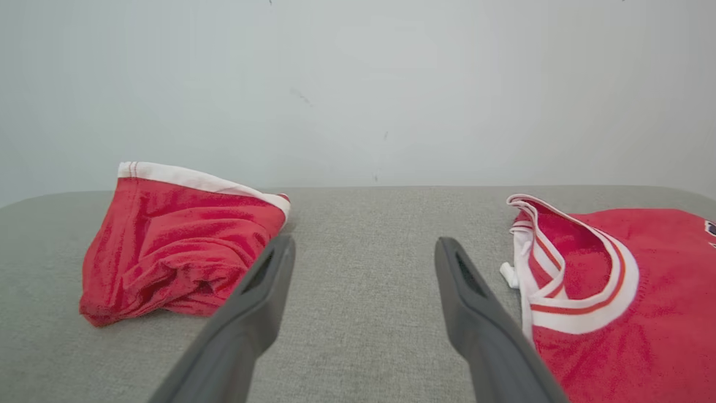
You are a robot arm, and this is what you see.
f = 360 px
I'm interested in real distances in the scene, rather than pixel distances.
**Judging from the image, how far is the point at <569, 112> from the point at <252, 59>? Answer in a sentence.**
The real-world distance between the point at <569, 112> and the point at <252, 59> is approximately 0.568 m.

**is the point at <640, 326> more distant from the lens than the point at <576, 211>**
no

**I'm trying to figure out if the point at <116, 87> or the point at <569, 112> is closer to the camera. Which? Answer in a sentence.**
Between the point at <569, 112> and the point at <116, 87>, the nearer to the camera turns out to be the point at <569, 112>.

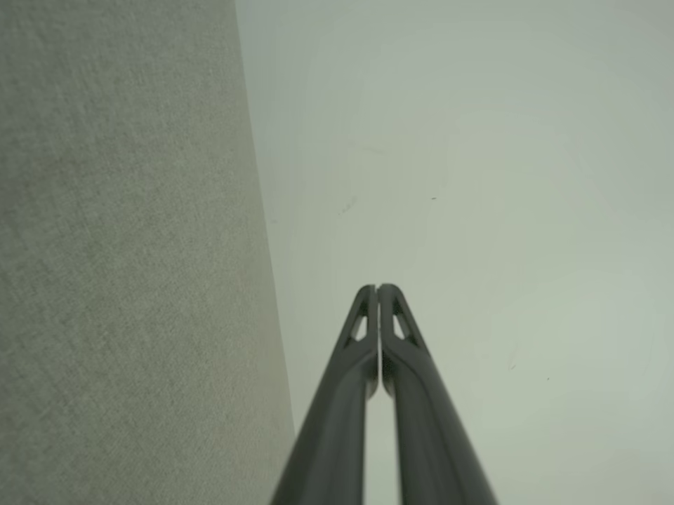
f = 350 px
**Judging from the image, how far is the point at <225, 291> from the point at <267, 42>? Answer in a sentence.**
The real-world distance between the point at <225, 291> and the point at <267, 42> is approximately 0.432 m.

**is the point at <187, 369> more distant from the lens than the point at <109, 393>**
yes

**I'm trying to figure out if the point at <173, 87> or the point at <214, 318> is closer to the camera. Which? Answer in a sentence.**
Between the point at <214, 318> and the point at <173, 87>, the nearer to the camera turns out to be the point at <173, 87>.

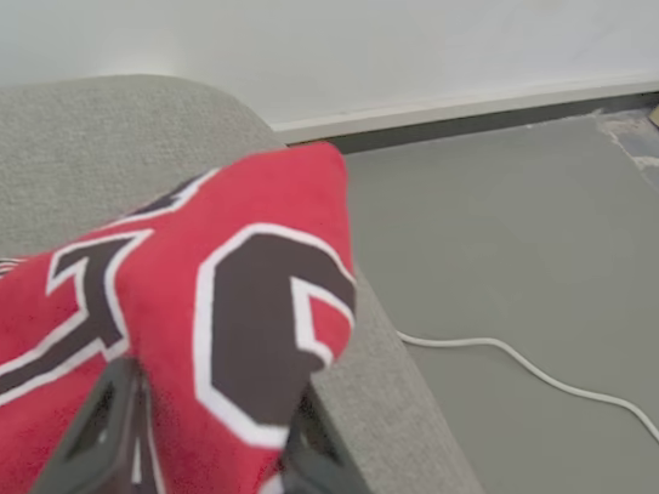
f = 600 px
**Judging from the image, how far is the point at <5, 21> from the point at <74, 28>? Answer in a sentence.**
The real-world distance between the point at <5, 21> and the point at <74, 28> is approximately 0.060 m.

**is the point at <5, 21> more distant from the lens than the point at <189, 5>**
no

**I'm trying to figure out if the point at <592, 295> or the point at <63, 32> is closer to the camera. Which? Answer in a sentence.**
Between the point at <63, 32> and the point at <592, 295>, the nearer to the camera turns out to be the point at <63, 32>.

